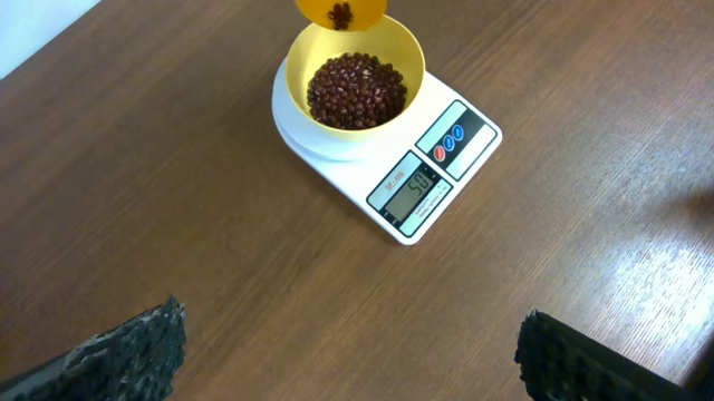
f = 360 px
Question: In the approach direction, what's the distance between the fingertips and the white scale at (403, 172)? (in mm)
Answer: Estimated 254 millimetres.

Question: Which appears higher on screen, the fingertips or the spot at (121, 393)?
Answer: The fingertips are higher in the photo.

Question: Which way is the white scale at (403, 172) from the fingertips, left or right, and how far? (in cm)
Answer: Looks like 4.4 centimetres to the right.

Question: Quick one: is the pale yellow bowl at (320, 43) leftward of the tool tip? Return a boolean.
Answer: true

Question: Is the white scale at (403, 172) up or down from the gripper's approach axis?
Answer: To aim directly at the white scale at (403, 172), the end effector must shift, in its own frame, down.

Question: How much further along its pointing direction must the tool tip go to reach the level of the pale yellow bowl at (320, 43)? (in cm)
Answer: 29.6 centimetres more.

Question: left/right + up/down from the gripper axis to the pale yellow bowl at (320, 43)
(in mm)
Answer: It's 35 millimetres to the left and 56 millimetres up in the gripper's frame.

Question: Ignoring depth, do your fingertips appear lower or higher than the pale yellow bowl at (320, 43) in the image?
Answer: In the image, the fingertips appear lower than the pale yellow bowl at (320, 43).

